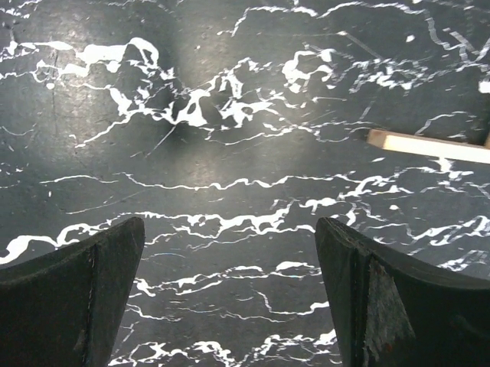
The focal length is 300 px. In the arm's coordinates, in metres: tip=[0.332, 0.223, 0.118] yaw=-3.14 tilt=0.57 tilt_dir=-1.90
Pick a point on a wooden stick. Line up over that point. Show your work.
Wooden stick: pixel (387, 141)
Going straight down, the gripper lands at: (205, 163)
Gap right in the picture ≈ 0.146 m
Gap up in the picture ≈ 0.019 m
Picture right, in the arm's axes = (cos(yaw), sin(yaw)) = (cos(-3.14), sin(-3.14)) = (-1.000, -0.002)
Picture up, in the arm's axes = (-sin(yaw), cos(yaw)) = (0.002, -1.000)
Move = gap right × picture right + gap up × picture up = 0.146 × (-1.000, -0.002) + 0.019 × (0.002, -1.000) = (-0.146, -0.019) m
Goal = tip + move = (0.332, 0.223) + (-0.146, -0.019) = (0.186, 0.204) m
Distance to move = √((-0.146)² + (-0.019)²) = 0.147 m
Lined up already (within 0.02 m)? 0.147 ≥ 0.02, so no
